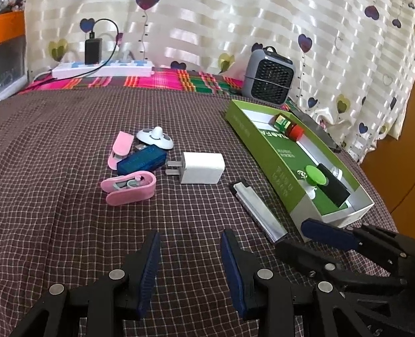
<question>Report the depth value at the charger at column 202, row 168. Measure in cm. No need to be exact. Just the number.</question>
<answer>19</answer>
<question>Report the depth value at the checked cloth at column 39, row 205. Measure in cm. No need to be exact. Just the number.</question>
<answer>14</answer>
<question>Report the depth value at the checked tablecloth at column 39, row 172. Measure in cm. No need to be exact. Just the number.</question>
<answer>16</answer>
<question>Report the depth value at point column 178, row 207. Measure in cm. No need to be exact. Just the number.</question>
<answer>18</answer>
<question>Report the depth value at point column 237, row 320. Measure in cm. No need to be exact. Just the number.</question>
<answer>11</answer>
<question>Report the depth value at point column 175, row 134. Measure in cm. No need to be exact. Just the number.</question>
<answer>27</answer>
